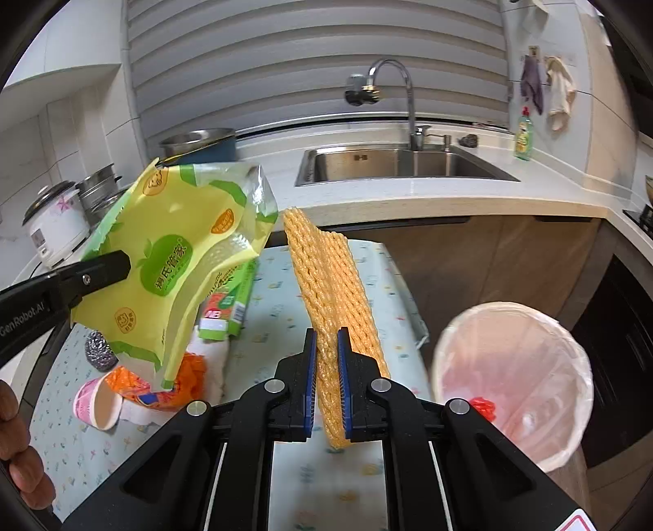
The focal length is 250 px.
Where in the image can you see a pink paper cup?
[98, 402]

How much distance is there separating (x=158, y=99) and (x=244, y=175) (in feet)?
3.60

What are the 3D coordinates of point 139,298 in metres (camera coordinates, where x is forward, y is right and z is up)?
(0.130, -0.122, -0.016)

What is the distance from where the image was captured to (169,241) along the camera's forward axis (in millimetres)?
136

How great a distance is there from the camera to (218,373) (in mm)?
249

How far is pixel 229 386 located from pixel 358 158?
817 millimetres

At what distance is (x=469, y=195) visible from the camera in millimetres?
412

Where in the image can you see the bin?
(514, 384)

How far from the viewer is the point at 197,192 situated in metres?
0.13

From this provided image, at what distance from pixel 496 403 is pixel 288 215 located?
476 mm

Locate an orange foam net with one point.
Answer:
(327, 282)

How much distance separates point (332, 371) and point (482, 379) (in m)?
0.41

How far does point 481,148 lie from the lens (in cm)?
80.0

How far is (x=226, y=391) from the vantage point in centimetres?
23.7

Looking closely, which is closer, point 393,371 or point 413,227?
point 393,371

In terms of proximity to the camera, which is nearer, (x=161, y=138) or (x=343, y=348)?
(x=343, y=348)

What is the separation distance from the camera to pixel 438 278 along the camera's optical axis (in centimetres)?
54.9

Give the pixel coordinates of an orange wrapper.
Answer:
(151,388)

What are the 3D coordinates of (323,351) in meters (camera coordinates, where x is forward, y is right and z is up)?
(0.120, -0.002, -0.038)

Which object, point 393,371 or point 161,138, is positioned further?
point 161,138

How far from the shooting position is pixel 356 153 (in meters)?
0.82
